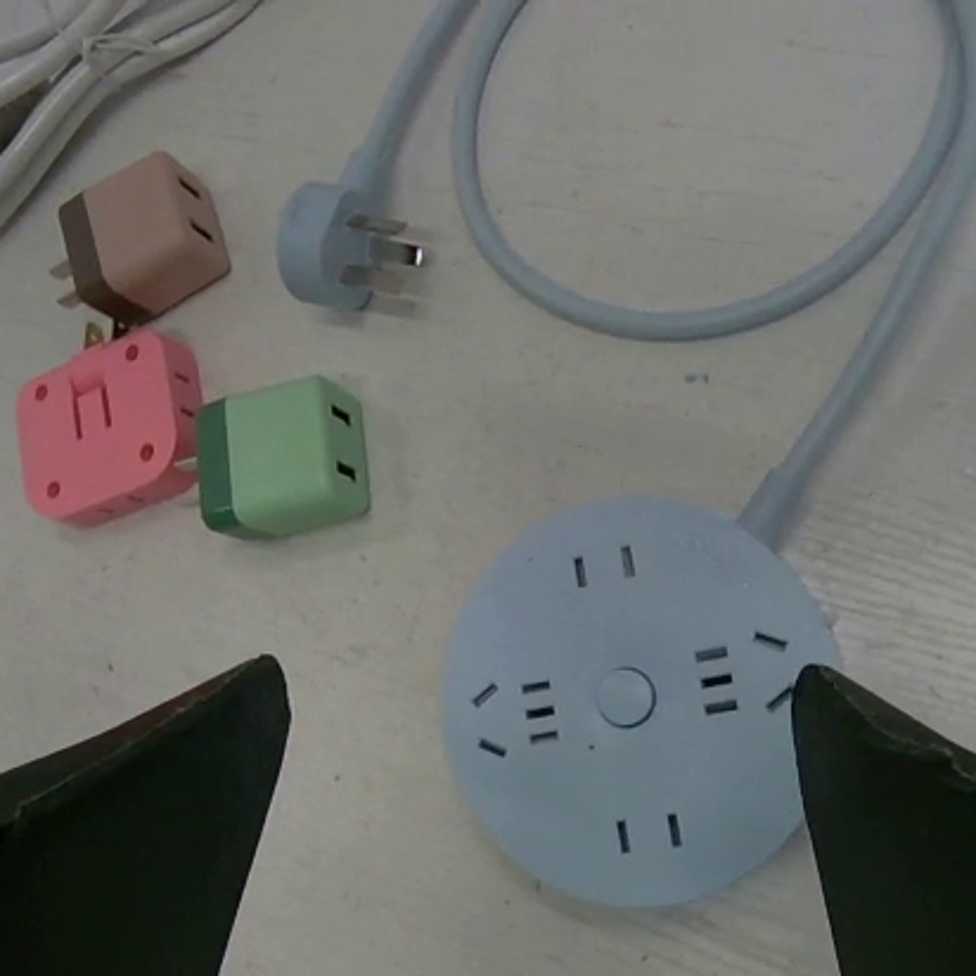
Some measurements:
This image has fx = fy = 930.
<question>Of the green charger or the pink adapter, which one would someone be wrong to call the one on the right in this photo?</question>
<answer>the pink adapter</answer>
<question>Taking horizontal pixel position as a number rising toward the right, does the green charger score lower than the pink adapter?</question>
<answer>no</answer>
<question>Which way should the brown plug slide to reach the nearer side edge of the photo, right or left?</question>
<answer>left</answer>
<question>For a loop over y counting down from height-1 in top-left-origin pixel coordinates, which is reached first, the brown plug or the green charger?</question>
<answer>the green charger</answer>
